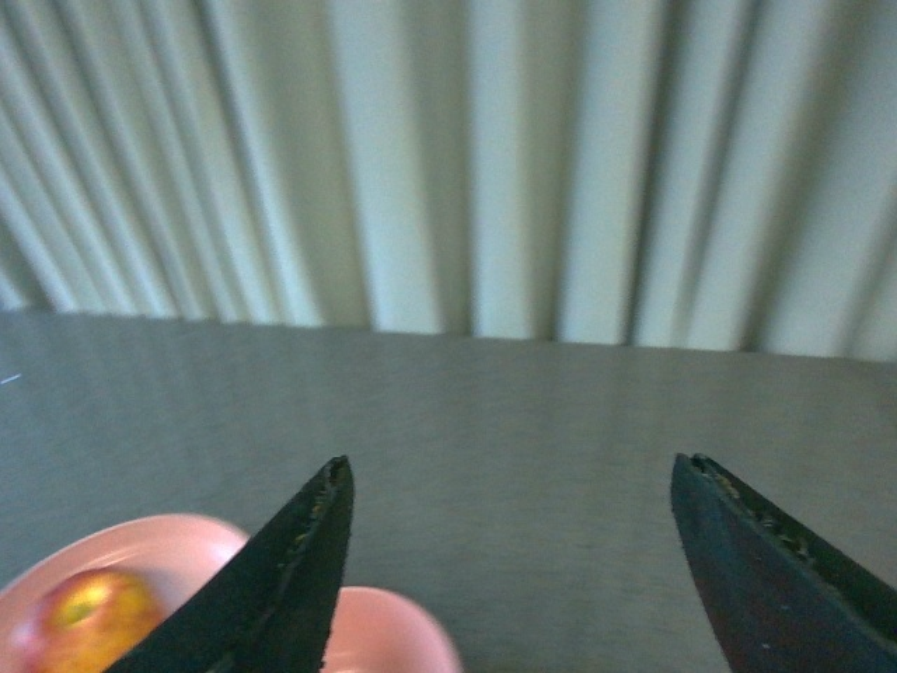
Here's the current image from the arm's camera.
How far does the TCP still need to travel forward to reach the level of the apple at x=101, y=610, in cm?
Something like 11.9 cm.

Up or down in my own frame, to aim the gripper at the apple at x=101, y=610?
Shift down.

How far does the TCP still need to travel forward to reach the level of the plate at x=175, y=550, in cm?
Something like 20.0 cm.

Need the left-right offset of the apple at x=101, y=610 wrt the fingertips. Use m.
0.205 m left, more or less.

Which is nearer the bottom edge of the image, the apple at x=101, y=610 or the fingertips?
The apple at x=101, y=610 is closer to the bottom edge than the fingertips.

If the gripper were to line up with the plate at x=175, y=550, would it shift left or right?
I'm going with left.

